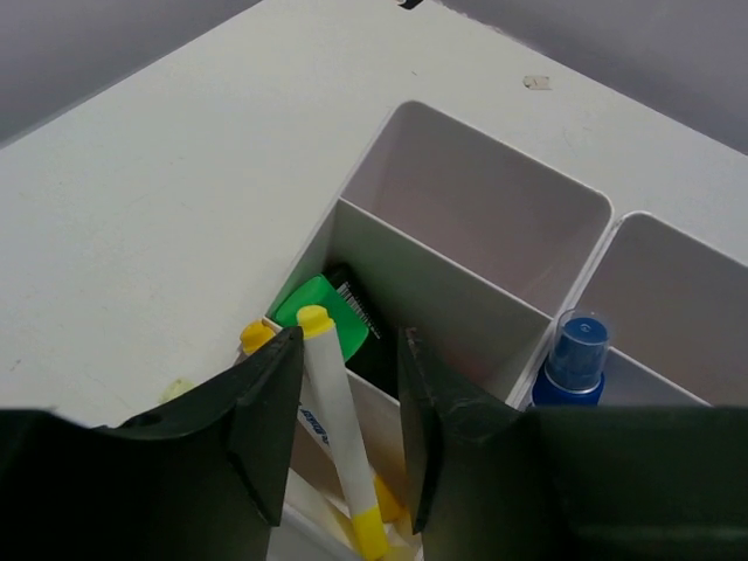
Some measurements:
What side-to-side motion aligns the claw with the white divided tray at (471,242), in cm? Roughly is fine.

6 cm right.

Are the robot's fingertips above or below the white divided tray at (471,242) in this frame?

Below.

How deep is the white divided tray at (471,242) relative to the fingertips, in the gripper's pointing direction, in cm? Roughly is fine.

8 cm.

